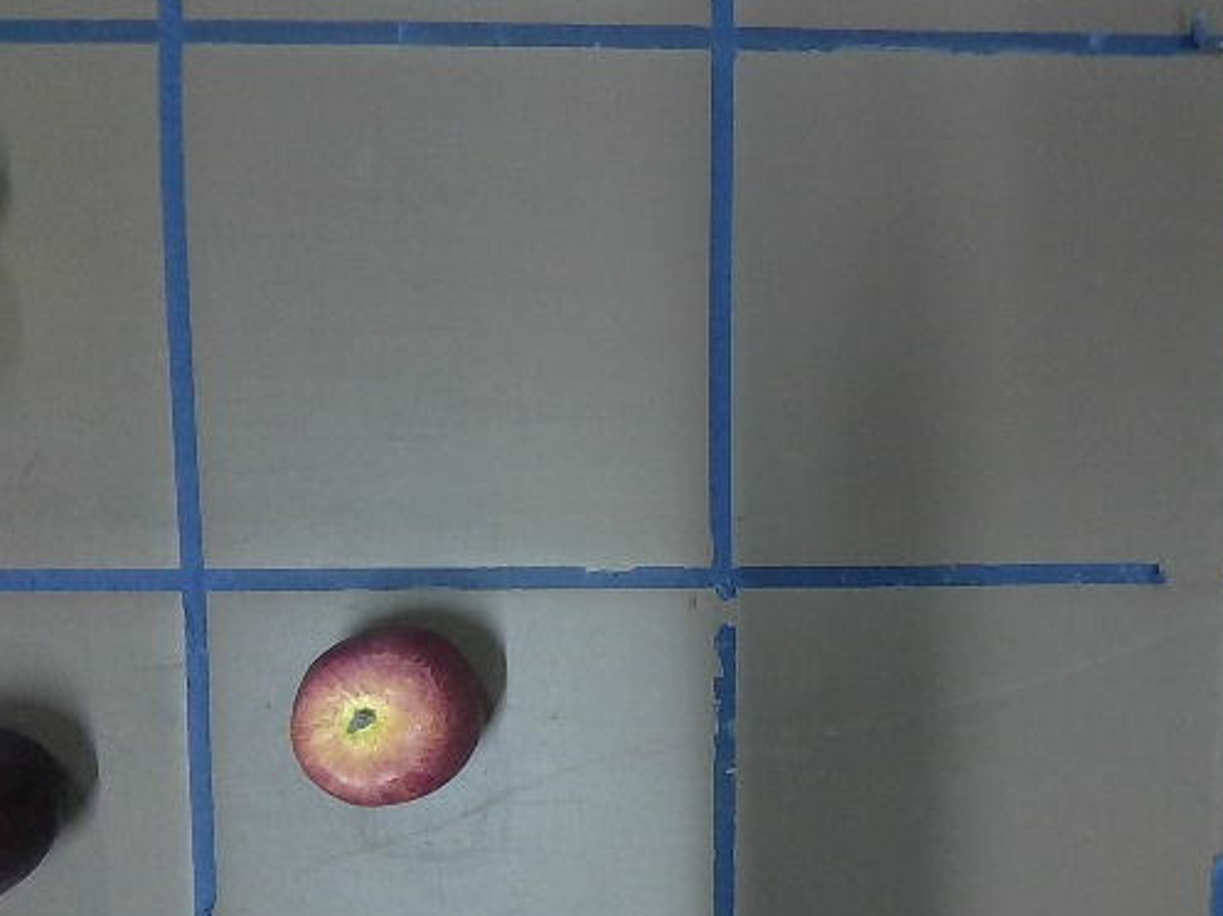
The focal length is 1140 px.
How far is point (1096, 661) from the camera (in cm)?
53.3
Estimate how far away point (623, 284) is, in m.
0.51
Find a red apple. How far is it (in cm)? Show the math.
Location: (390, 703)
Endpoints: (298, 761), (474, 673)
Span in the image = √((474 - 298)² + (761 - 673)²) = 197 px
True span ≈ 7.8 cm
Distance from the camera = focal length · true span / span in the image = 1140 · 7.8 / 197 = 45.1 cm
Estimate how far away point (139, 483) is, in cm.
50.7
